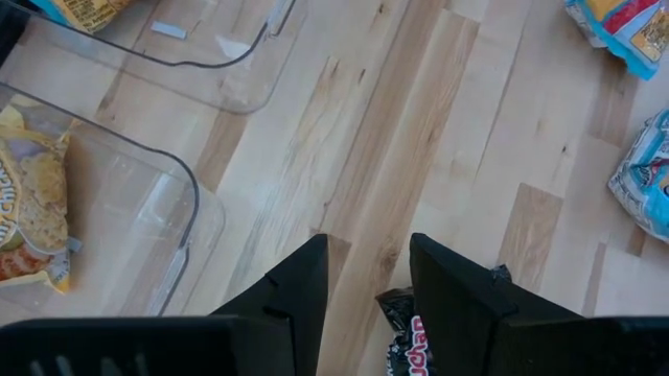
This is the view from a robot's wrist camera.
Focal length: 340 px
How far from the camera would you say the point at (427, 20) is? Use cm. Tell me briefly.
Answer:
Approximately 34.7cm.
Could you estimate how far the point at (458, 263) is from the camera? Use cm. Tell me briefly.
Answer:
8.1cm, roughly.
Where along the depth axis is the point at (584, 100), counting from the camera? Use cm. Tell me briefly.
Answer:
Looks like 34.5cm.
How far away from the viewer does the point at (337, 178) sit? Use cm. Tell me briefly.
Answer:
31.4cm.
